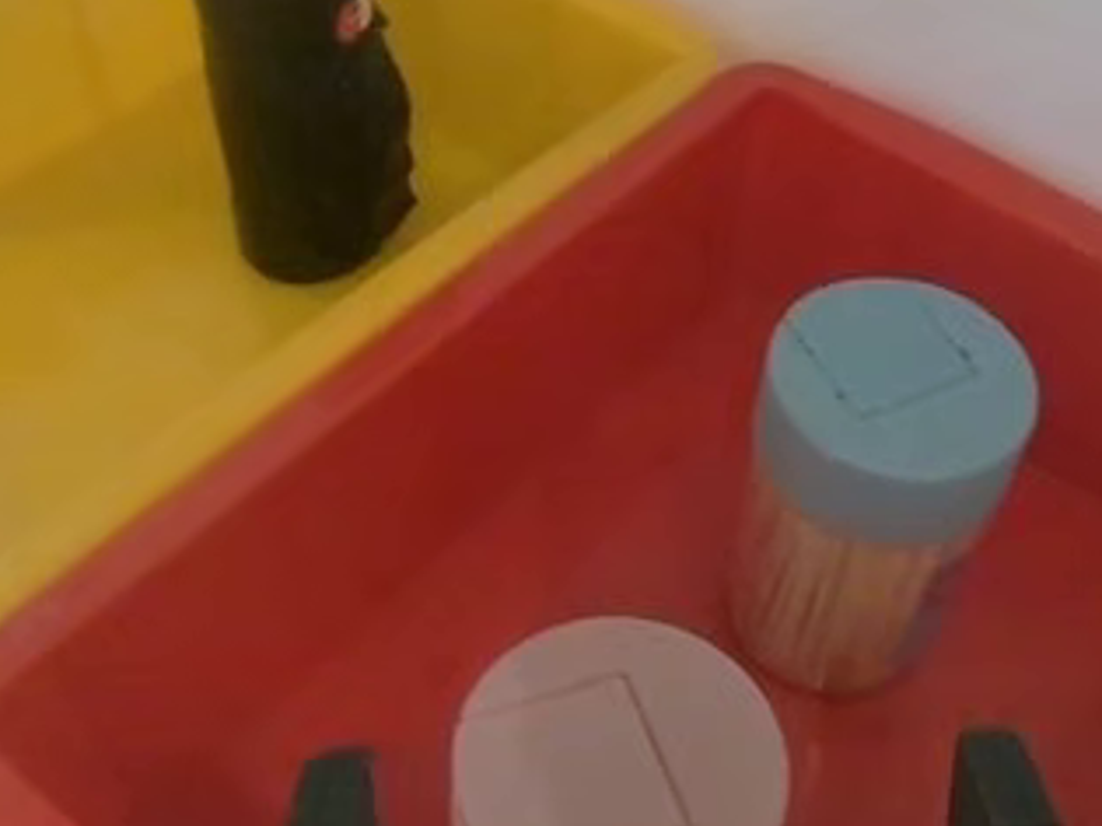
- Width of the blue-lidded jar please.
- 4.4 cm
